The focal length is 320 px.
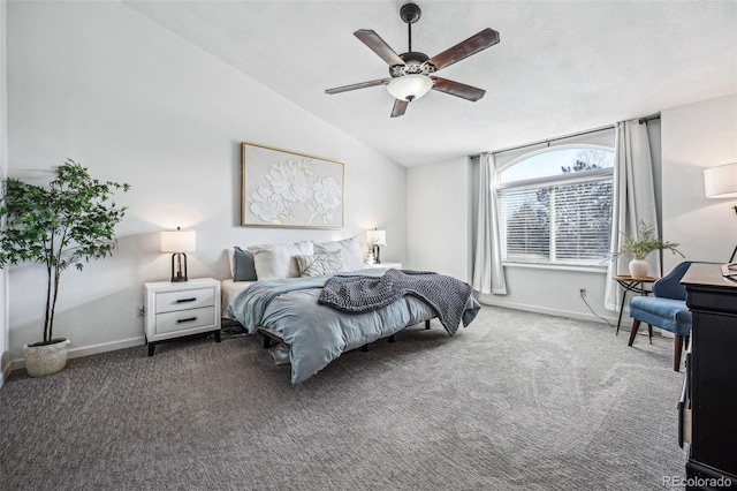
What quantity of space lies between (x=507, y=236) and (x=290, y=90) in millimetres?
3711

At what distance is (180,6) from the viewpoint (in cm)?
308

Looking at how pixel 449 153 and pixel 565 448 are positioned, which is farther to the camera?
pixel 449 153

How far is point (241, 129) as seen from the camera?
3928 millimetres

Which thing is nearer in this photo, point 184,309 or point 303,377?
point 303,377

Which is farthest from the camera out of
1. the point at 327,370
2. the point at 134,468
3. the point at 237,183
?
the point at 237,183

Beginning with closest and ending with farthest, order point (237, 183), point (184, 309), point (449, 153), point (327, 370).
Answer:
1. point (327, 370)
2. point (184, 309)
3. point (237, 183)
4. point (449, 153)

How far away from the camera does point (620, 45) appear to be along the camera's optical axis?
262 cm

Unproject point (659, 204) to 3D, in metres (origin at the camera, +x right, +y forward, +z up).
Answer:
(3.18, 3.51, 0.45)

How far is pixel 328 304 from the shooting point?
2.30m

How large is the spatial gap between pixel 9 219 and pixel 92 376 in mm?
1449

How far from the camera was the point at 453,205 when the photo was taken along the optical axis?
5.25 m

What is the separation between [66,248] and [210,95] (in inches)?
83.7

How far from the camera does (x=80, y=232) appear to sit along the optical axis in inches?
106

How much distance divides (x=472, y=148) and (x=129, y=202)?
436 cm

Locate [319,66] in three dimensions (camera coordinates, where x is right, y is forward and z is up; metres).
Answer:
(-0.53, 3.51, 1.96)

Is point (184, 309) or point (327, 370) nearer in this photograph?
point (327, 370)

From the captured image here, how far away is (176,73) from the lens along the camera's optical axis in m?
3.47

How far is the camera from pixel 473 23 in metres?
2.63

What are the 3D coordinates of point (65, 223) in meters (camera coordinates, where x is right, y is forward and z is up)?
(-2.49, 2.64, 0.18)

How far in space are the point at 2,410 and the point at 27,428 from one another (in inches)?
15.8

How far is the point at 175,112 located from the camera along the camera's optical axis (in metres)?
3.46

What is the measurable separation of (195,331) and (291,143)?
2628 mm
